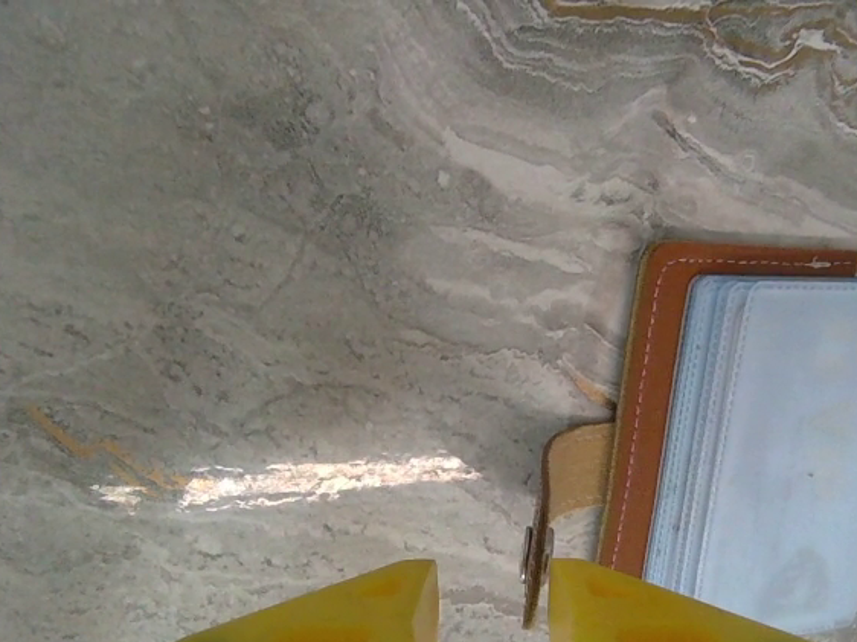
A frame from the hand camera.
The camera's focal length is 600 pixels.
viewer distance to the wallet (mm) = 143
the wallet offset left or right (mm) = right 69
